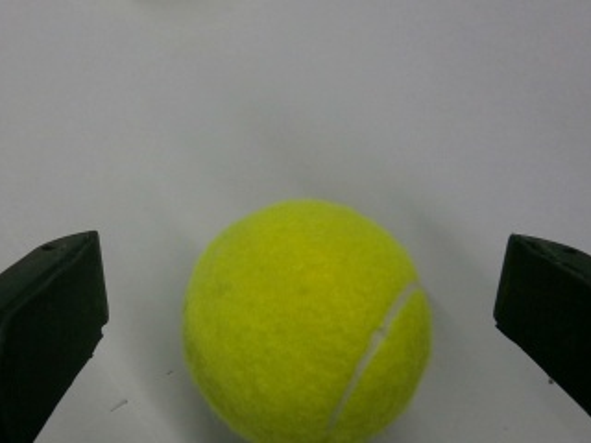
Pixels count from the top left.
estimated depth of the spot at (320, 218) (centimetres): 9.6
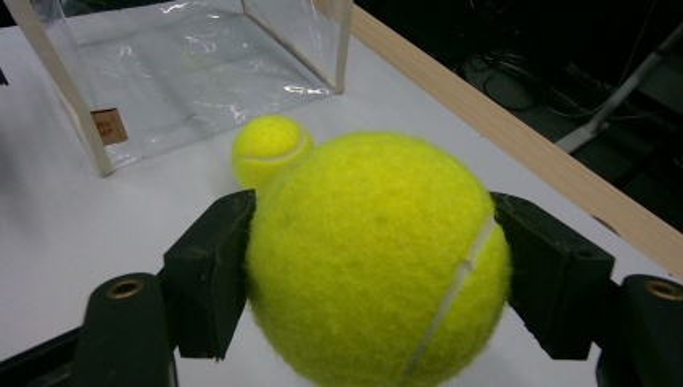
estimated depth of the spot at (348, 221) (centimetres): 7.0
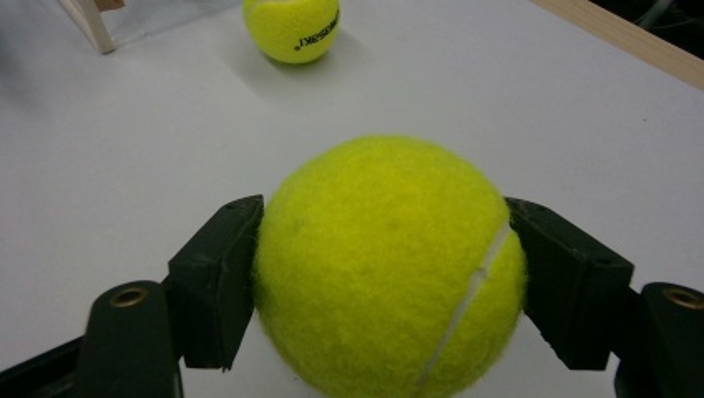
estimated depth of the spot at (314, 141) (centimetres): 23.4
